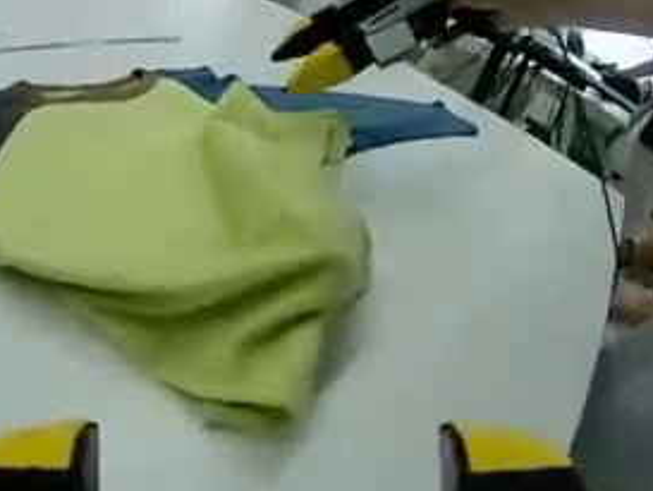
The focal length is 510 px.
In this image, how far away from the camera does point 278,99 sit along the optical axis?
0.49 m

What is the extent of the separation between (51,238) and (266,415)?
13.2cm

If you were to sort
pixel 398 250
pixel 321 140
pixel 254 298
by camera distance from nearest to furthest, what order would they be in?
1. pixel 254 298
2. pixel 398 250
3. pixel 321 140

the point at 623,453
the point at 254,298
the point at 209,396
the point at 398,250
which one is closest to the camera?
the point at 209,396

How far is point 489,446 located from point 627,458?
21.3 centimetres

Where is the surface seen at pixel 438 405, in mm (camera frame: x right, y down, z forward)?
(58, 80, 242)

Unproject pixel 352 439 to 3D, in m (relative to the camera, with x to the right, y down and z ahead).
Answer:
(0.013, 0.084, 0.208)

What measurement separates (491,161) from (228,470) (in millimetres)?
516

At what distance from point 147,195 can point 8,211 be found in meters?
0.09

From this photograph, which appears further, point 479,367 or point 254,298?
point 479,367

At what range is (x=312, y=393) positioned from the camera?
0.22 meters

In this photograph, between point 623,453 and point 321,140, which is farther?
point 321,140

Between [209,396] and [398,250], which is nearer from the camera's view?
[209,396]

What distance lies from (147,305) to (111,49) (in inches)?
16.47

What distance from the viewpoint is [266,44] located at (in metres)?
0.68

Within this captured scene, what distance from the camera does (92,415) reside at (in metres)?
0.17

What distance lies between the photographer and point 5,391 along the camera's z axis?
0.16m

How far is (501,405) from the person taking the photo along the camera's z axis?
256 mm

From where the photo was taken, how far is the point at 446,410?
24.1 centimetres

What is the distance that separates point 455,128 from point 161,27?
41.5cm

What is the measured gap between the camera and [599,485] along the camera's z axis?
23.1 cm

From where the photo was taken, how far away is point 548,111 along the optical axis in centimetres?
211.7

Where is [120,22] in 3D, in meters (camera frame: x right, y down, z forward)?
(-0.266, -0.293, 0.578)
